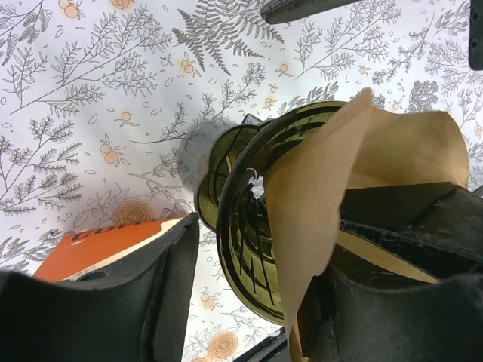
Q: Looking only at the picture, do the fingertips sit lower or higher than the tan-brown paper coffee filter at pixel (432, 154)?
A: Lower
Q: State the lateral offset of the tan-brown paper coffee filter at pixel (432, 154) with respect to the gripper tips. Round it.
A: Right by 9 cm
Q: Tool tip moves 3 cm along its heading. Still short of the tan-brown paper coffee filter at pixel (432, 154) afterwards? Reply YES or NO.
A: NO
